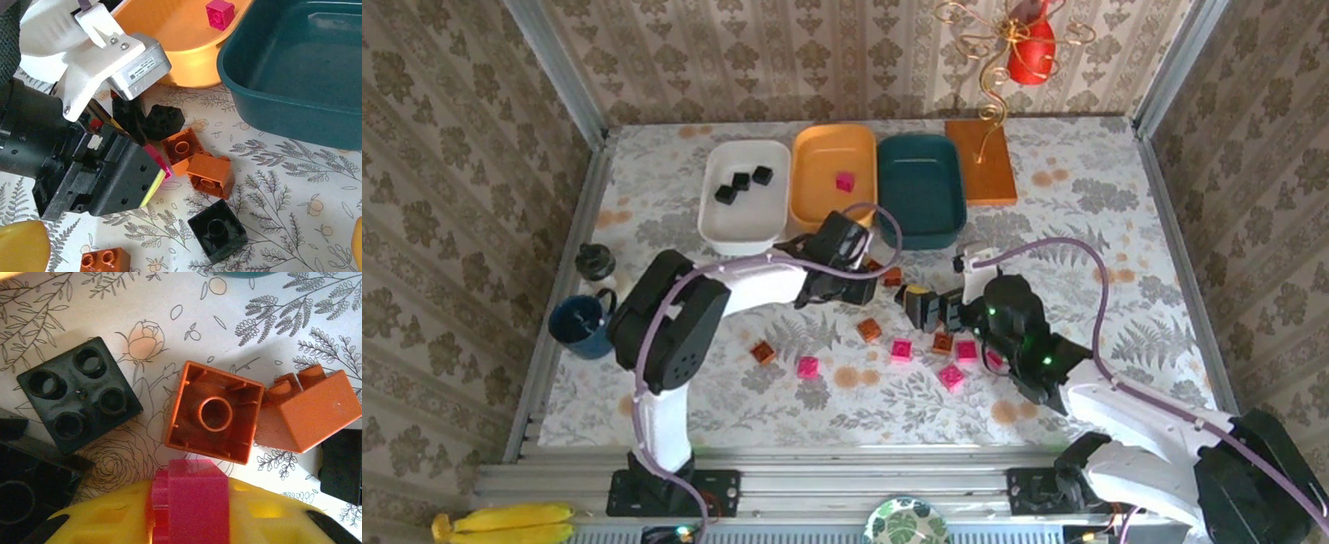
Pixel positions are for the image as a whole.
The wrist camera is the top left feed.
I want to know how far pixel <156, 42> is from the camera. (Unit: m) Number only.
0.201

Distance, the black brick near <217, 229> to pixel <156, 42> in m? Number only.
0.137

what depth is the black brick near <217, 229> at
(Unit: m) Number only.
0.223

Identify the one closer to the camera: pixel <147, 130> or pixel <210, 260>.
pixel <210, 260>

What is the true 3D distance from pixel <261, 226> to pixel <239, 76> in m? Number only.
0.143

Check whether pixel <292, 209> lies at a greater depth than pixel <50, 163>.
yep

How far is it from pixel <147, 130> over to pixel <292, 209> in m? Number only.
0.151

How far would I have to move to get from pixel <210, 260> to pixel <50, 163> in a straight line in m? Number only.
0.125

